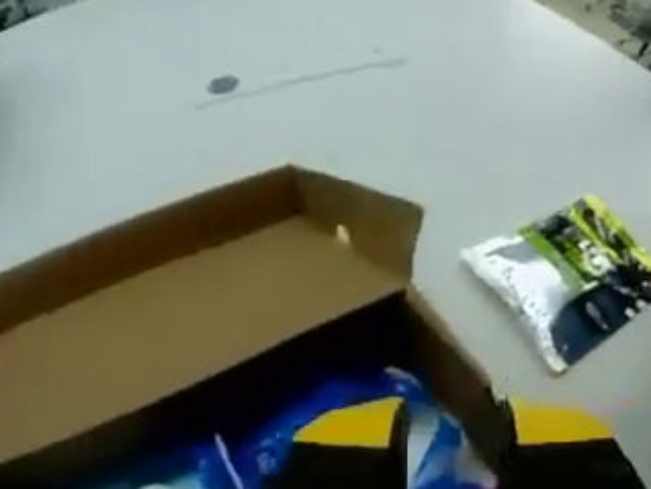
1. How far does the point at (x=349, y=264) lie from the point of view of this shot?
Roughly 238 mm
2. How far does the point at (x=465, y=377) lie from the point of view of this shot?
Roughly 181 mm
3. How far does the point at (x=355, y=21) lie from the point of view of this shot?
Roughly 615 mm
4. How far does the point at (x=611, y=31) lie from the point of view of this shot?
Roughly 2566 mm
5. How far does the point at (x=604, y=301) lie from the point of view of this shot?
Roughly 286 mm
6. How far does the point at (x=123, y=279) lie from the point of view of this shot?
Roughly 295 mm
